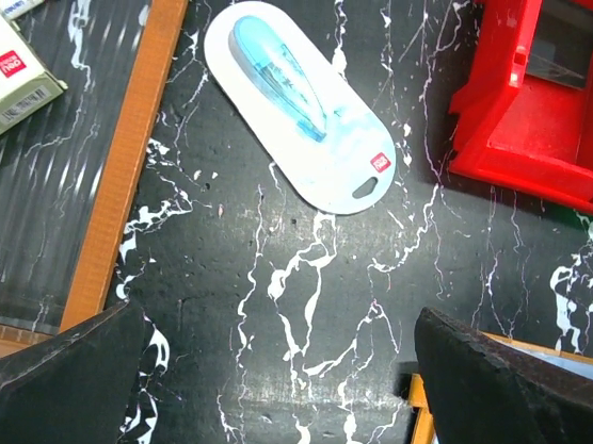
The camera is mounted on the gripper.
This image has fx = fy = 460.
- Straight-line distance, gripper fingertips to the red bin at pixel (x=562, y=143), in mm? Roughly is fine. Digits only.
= 312
